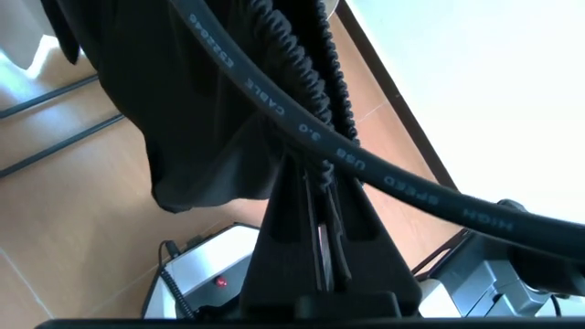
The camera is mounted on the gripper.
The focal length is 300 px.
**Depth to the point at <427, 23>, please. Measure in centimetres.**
About 122.0 centimetres from the camera.

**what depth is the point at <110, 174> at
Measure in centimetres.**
Estimated at 99.8 centimetres.

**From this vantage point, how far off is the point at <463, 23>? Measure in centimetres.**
The camera is 112.2 centimetres from the point at <463, 23>.

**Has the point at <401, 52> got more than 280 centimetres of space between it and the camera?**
No

